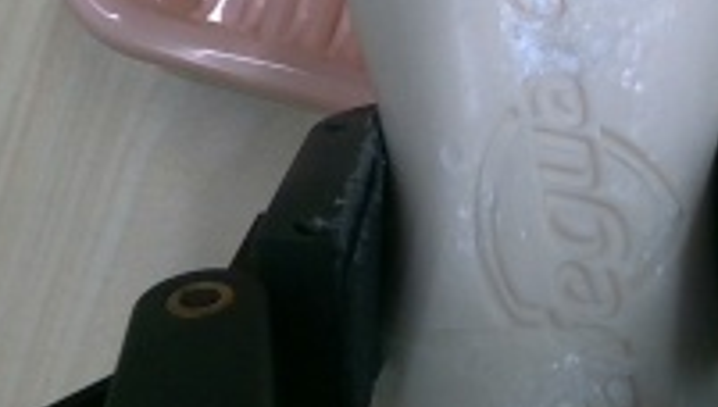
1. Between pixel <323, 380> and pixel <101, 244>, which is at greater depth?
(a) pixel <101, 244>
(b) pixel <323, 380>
a
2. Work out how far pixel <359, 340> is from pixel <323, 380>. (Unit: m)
0.005 meters
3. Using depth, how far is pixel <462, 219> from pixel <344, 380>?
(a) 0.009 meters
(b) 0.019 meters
b
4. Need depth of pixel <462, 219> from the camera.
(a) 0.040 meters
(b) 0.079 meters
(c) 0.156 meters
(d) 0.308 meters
b
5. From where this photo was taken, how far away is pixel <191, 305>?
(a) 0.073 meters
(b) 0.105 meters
a
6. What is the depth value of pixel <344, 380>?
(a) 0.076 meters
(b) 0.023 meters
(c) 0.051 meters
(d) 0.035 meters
a
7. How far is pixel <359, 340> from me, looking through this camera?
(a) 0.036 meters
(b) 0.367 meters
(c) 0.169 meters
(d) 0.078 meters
d
